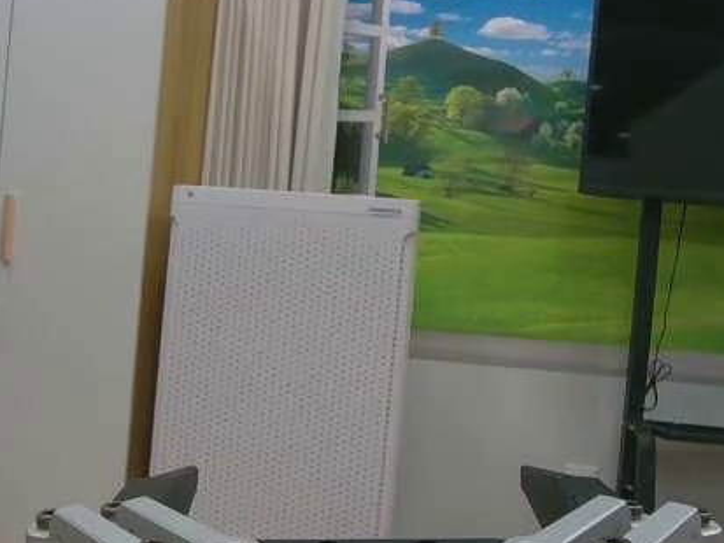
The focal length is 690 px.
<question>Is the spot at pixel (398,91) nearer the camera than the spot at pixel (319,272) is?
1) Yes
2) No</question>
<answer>2) No</answer>
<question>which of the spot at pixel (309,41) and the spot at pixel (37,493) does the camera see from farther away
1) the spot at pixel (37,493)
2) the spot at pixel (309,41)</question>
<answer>2) the spot at pixel (309,41)</answer>
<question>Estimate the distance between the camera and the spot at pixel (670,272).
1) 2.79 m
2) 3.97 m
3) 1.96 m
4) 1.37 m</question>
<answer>3) 1.96 m</answer>
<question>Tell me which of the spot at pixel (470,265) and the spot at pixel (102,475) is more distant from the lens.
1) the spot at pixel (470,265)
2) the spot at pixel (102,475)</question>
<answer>1) the spot at pixel (470,265)</answer>
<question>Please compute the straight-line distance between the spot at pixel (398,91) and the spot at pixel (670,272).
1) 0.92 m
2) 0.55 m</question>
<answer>1) 0.92 m</answer>
